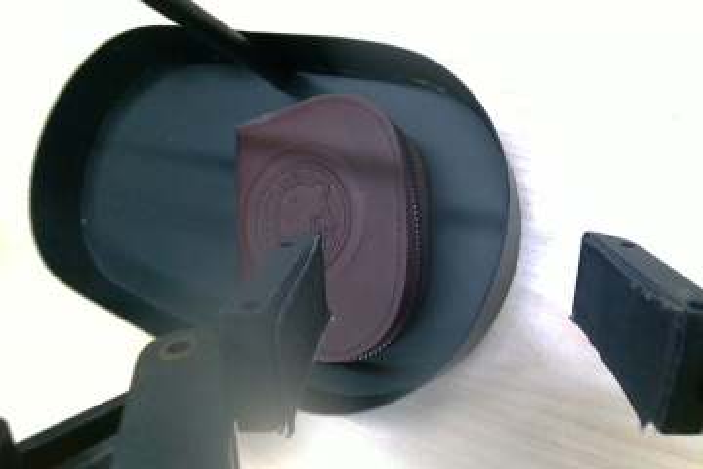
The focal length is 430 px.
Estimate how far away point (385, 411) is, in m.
0.179
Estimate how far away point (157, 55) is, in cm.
26.2
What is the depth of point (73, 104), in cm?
26.5
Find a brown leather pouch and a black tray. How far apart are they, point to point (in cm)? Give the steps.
Brown leather pouch: at (332, 174), depth ≈ 17.0 cm
Black tray: at (133, 180), depth ≈ 26.5 cm
Difference across the image ≈ 14.4 cm
Depth difference = 26.5 − 17.0 = 9.5 cm
Distance = √(difference across the image² + depth difference²) = √(14.4² + 9.5²) = 17.3 cm
